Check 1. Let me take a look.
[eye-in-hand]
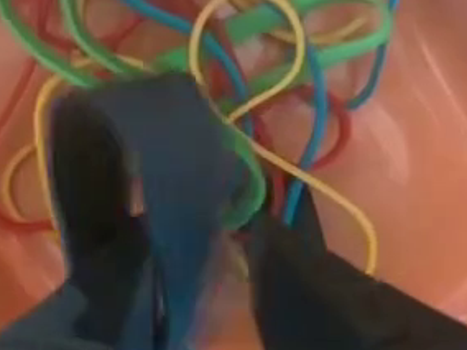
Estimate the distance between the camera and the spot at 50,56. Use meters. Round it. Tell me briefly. Approximately 0.12 meters.
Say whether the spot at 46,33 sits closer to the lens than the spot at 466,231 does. yep
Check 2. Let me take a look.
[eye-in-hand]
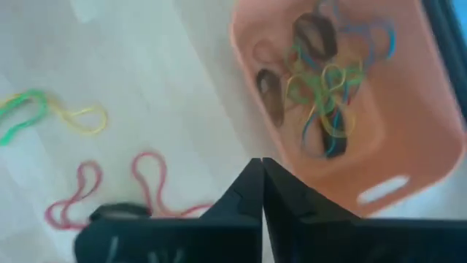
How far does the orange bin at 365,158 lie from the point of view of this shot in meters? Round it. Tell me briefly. Depth: 0.26 meters.
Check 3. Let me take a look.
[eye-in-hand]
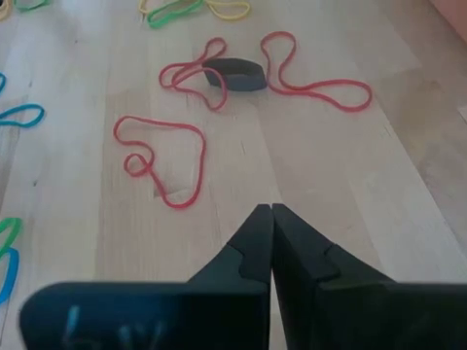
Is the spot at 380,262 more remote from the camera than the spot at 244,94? nope
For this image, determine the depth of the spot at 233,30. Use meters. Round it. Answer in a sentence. That's 0.33 meters.
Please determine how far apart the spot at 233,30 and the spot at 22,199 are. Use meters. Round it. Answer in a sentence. They're about 0.26 meters apart.
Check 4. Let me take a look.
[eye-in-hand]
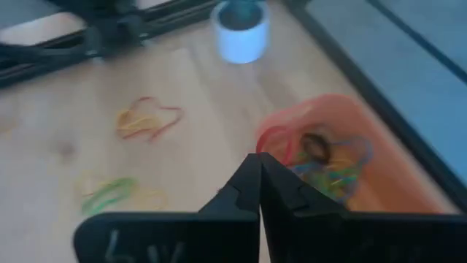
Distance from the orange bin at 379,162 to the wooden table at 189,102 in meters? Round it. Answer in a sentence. It's about 0.30 meters.
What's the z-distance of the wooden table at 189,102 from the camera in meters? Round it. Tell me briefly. Somewhere near 0.42 meters.
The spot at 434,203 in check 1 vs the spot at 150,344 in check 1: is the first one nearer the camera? nope
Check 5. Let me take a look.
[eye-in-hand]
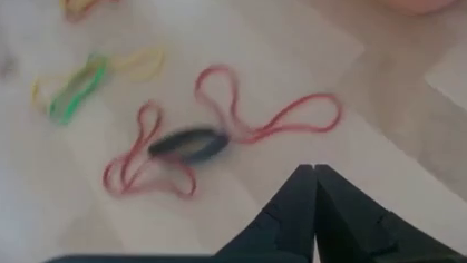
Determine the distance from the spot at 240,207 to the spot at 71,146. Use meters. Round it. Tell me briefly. 0.18 meters
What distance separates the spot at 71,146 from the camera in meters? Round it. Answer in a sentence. Its depth is about 0.34 meters.
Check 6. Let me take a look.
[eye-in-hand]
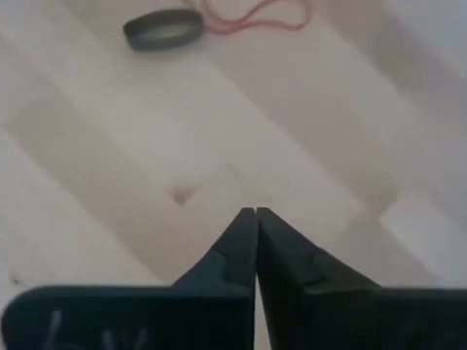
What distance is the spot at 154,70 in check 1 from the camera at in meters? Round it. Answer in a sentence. It's 0.12 meters away.
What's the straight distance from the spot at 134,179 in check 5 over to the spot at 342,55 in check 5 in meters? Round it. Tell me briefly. About 0.19 meters apart.
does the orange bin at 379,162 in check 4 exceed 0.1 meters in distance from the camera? yep
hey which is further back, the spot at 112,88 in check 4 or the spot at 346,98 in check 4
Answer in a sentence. The farther one is the spot at 112,88 in check 4.
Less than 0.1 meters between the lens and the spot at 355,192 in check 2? nope
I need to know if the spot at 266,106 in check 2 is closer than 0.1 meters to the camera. nope
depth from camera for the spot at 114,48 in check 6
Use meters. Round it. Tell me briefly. Roughly 0.23 meters.
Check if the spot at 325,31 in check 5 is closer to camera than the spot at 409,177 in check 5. nope
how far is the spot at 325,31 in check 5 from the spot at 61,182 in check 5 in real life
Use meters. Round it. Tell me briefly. Roughly 0.26 meters.
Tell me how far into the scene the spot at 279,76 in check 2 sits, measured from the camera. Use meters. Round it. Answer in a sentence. The depth is 0.25 meters.
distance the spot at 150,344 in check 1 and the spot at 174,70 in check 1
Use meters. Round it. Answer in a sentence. It's about 0.06 meters.
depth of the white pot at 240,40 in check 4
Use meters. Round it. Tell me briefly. 0.40 meters or so.
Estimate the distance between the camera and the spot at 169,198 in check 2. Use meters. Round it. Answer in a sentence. That's 0.26 meters.
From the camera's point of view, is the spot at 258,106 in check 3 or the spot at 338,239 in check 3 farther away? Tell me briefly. the spot at 258,106 in check 3
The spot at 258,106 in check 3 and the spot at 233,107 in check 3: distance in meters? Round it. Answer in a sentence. It comes to 0.02 meters.
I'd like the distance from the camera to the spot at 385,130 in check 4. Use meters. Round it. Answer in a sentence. The camera is 0.37 meters from the spot at 385,130 in check 4.
